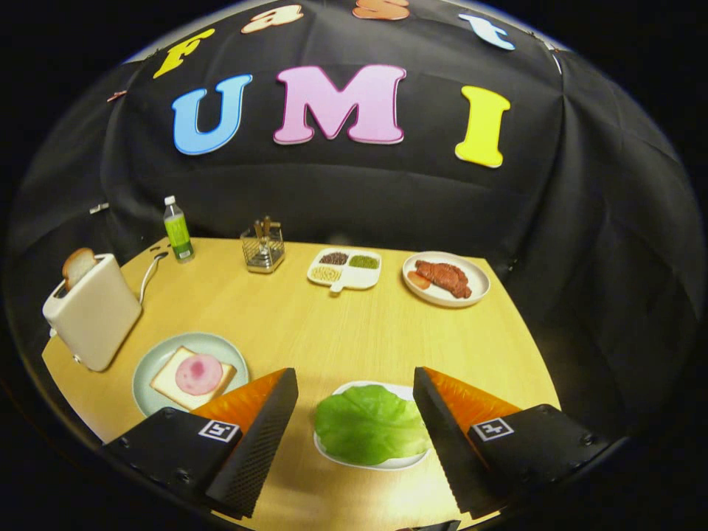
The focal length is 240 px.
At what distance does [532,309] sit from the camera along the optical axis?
650mm

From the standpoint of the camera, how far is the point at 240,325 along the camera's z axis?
388 millimetres

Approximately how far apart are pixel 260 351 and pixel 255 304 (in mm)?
134

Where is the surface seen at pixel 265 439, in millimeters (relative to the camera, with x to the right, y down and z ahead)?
(-39, 84, 72)

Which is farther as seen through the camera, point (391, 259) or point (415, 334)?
point (391, 259)

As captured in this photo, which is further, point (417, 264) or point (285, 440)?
point (417, 264)

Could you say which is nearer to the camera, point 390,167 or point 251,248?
point 251,248

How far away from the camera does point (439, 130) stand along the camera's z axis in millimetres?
528

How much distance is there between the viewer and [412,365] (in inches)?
12.65

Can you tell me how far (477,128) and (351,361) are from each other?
715 mm

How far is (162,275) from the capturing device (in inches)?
20.95

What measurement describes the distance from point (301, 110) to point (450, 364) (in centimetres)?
75.4

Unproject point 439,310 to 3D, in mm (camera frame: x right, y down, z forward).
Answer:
(162, 98, 432)

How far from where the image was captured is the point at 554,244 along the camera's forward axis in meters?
0.563

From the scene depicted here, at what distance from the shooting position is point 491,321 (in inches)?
15.62

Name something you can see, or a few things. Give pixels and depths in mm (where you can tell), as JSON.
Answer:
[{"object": "wooden table", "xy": [324, 332], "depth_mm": 384}, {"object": "toaster", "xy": [95, 310]}, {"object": "plate", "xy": [151, 365]}]

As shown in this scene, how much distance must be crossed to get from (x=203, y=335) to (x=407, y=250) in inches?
24.17

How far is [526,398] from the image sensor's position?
235mm
